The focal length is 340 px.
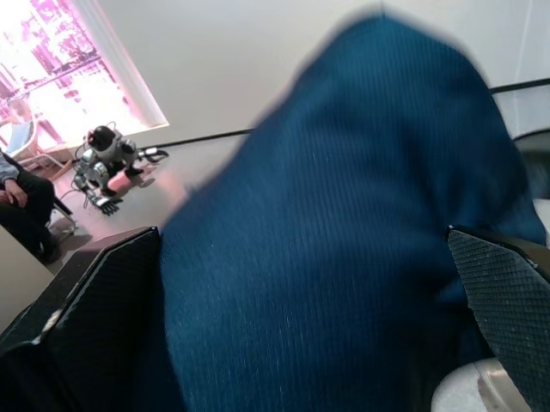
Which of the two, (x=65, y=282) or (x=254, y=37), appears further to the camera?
(x=254, y=37)

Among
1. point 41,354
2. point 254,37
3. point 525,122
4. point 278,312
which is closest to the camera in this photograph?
point 41,354

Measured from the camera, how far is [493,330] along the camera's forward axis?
0.272 feet

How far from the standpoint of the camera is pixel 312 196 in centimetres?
9.3

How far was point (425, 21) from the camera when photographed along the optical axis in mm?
1392

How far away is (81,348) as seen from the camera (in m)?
0.066

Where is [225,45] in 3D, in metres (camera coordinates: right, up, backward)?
(-0.265, 0.880, -1.853)

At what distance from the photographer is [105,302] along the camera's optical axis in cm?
7.6

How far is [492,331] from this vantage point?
3.27 inches

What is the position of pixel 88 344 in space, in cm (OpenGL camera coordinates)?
(-3.8, -2.9, -6.8)

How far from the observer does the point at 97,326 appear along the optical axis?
72 mm

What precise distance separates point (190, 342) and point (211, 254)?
2.3cm

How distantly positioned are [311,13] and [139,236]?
1.735 m

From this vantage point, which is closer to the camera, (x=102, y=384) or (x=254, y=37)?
(x=102, y=384)

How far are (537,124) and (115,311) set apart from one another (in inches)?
59.37

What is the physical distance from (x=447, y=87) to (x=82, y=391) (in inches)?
5.15

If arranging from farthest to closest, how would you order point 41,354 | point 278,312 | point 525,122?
point 525,122 → point 278,312 → point 41,354

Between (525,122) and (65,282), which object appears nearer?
(65,282)

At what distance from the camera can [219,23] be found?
5.815 ft

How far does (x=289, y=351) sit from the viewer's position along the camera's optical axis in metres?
0.076

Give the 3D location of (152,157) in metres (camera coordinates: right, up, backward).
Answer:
(-0.897, 0.352, -2.494)

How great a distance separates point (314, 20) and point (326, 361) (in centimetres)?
176.4

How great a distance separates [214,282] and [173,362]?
21 millimetres
